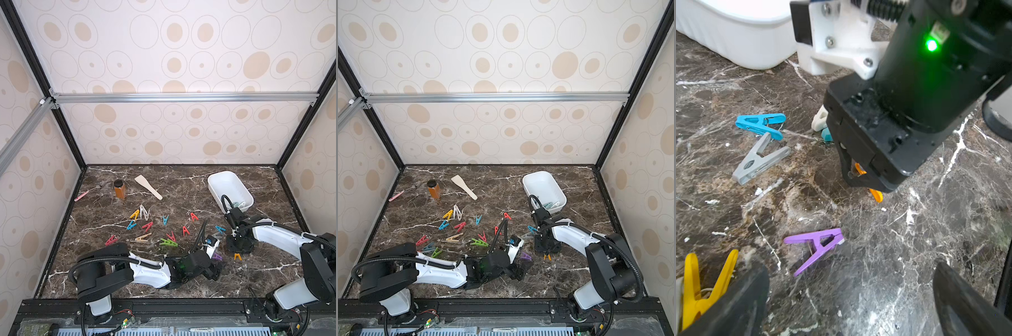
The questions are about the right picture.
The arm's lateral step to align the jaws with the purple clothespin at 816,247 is 2.8 centimeters to the left.
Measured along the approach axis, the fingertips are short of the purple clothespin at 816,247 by 4.8 centimeters.
